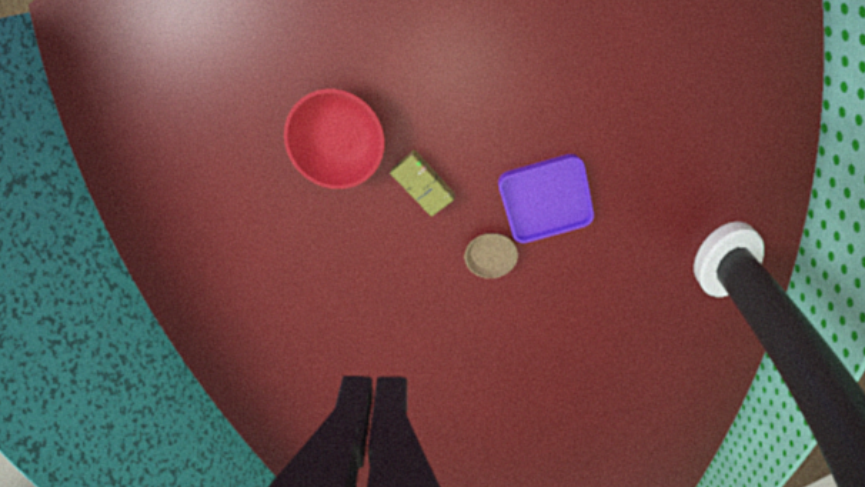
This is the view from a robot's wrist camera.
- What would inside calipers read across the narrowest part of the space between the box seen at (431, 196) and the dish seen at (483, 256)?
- 5 centimeters.
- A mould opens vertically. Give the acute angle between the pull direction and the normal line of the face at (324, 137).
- 1 deg.
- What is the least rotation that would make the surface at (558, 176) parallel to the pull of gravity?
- 90 deg.
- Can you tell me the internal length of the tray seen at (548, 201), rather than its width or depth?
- 8 centimeters.
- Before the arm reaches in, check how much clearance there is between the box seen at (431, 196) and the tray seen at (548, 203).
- 4 centimeters.
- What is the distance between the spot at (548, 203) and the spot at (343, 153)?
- 20 centimeters.
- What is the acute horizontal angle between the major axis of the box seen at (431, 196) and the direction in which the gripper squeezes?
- 48 deg.
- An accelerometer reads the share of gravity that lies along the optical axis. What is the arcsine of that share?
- 58 deg.
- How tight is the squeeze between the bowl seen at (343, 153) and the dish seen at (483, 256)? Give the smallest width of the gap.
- 12 centimeters.
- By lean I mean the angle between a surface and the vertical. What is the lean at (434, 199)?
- 90 deg.
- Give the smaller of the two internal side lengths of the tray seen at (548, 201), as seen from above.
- 7 centimeters.
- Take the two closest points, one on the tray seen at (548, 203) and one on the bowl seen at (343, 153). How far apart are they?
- 11 centimeters.
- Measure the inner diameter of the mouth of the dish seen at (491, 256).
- 5 centimeters.
